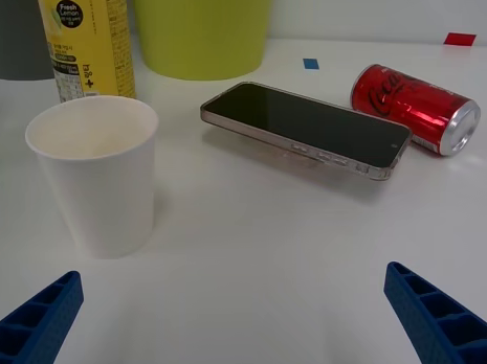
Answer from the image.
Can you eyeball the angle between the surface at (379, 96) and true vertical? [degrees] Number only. 27
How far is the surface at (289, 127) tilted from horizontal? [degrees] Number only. 1
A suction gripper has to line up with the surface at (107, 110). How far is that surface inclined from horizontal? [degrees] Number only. 80
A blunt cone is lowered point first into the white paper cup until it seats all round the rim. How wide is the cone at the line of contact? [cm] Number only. 6.5
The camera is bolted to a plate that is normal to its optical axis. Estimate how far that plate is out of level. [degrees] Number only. 53
